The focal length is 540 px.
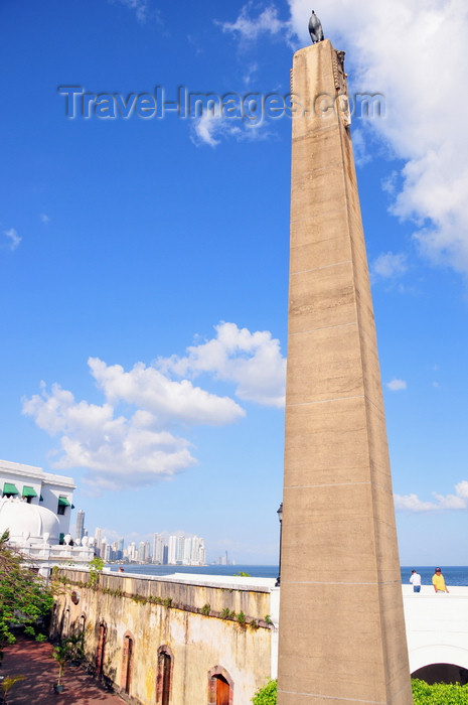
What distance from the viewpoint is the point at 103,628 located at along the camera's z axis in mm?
24344

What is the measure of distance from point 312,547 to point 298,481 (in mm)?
935

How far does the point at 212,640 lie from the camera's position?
1552 cm

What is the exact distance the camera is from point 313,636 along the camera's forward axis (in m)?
7.23

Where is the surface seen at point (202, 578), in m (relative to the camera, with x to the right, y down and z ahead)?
(-1.16, 8.40, 19.94)

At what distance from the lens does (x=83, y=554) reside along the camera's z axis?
4028 centimetres

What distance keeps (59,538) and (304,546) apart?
4664 centimetres

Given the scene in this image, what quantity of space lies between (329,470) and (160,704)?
1477cm

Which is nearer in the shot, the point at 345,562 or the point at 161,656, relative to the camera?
the point at 345,562

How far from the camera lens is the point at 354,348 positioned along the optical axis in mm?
8180

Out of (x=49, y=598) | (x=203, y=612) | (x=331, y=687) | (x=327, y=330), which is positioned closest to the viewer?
(x=331, y=687)

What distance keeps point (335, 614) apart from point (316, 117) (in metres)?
8.22

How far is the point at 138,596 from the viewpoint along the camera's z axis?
21.0 metres

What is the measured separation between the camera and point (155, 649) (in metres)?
19.0

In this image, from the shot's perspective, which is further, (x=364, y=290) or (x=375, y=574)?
(x=364, y=290)

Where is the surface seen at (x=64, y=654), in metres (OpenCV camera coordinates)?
(-7.43, 13.25, 23.58)

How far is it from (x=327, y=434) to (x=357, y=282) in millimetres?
2577

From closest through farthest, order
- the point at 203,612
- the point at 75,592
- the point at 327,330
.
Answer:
the point at 327,330 → the point at 203,612 → the point at 75,592

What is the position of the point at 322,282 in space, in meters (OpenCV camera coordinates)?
(1.46, -1.16, 8.87)

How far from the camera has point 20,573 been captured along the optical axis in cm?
2197

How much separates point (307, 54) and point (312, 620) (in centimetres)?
985

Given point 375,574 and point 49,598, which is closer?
point 375,574

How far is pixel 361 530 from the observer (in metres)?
7.29
